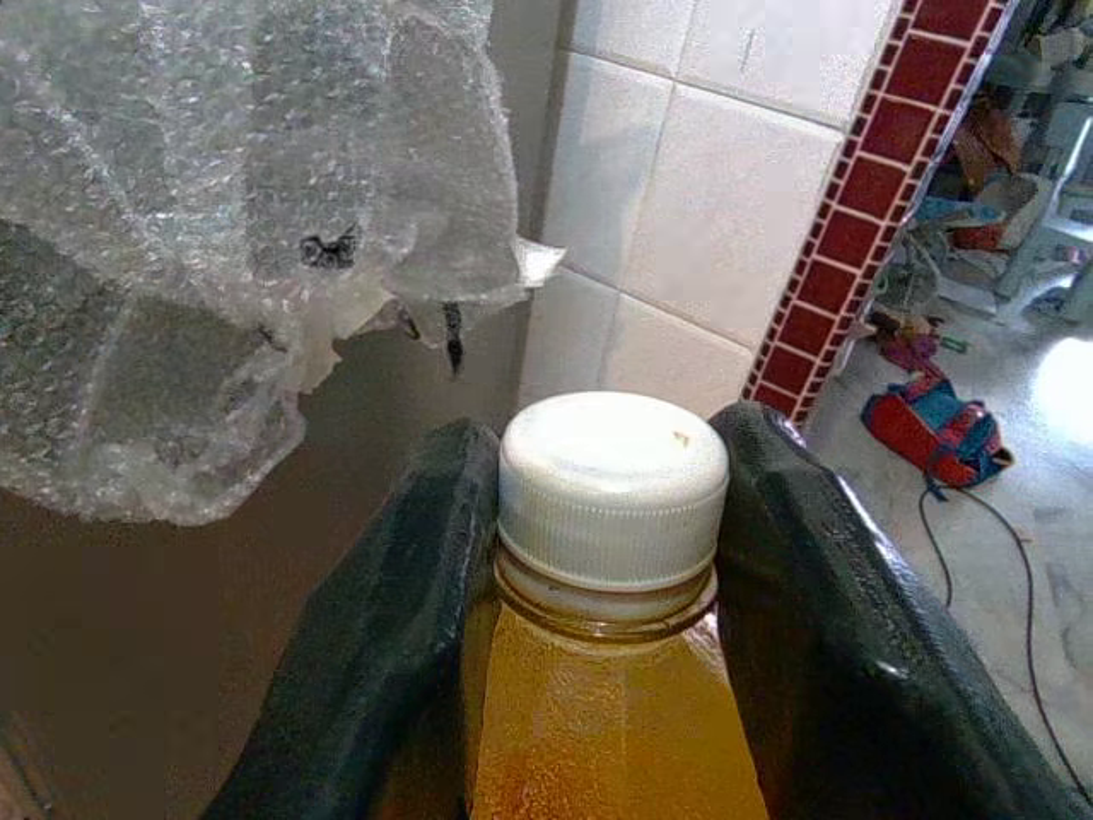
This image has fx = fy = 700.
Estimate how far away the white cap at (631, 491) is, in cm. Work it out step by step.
True span ≈ 2.6 cm
Edge pixels: (501, 489), (725, 494)
Span in pixels = √((725 − 501)² + (494 − 489)²) = 224 px
Depth = focal length × true span / span in pixels = 700 × 2.6 / 224 = 8.1 cm
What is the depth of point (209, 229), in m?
0.30
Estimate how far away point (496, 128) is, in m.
0.46
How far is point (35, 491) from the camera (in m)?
0.33
